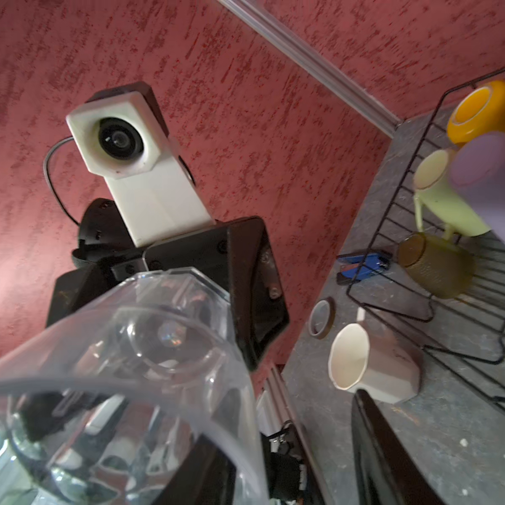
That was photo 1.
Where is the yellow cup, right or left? Right
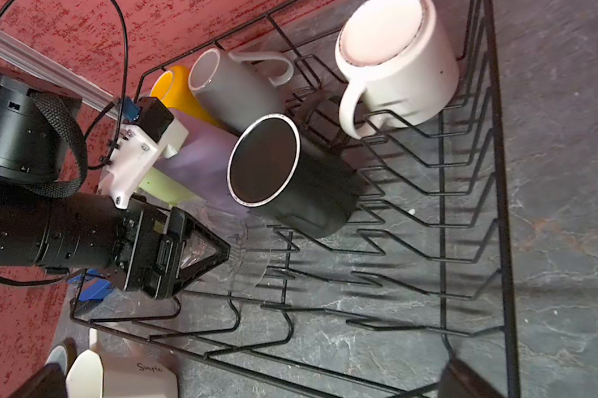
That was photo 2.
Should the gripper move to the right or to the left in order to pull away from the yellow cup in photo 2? Right
